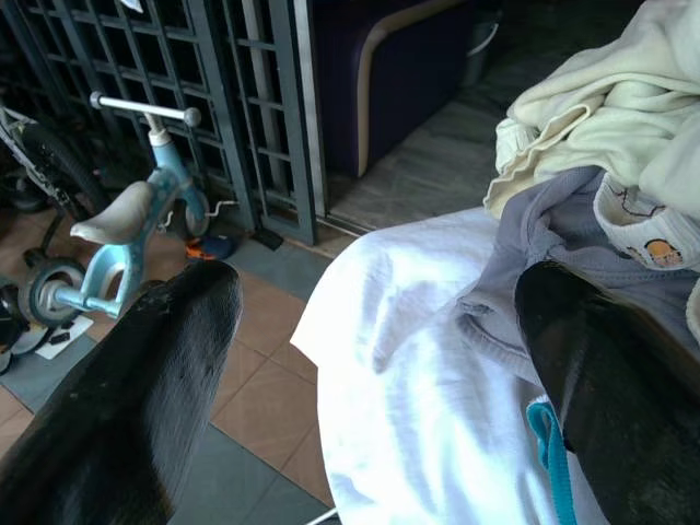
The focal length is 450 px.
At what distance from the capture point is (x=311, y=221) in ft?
3.948

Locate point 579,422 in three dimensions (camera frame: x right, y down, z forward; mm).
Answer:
(39, 28, 77)

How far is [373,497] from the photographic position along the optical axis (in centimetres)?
25.3

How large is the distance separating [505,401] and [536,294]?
0.433ft

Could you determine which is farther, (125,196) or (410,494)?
(125,196)

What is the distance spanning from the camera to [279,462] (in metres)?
0.867

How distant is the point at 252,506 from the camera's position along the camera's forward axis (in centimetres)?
82.2

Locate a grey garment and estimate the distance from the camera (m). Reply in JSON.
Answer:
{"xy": [537, 252], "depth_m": 0.215}

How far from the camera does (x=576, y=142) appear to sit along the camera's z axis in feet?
0.698

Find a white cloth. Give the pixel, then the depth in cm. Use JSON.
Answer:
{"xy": [406, 395], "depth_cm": 24.5}

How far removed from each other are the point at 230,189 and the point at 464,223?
1040 mm

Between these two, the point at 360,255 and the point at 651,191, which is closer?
the point at 651,191

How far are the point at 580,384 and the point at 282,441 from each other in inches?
35.59

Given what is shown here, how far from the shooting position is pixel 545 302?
0.290 feet

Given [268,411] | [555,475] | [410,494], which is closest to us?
[555,475]

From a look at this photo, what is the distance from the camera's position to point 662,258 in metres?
0.175

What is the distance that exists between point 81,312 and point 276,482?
0.676 metres

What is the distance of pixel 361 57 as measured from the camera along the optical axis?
116.7 cm

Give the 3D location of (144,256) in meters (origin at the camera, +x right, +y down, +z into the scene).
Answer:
(-0.504, -0.011, 1.065)
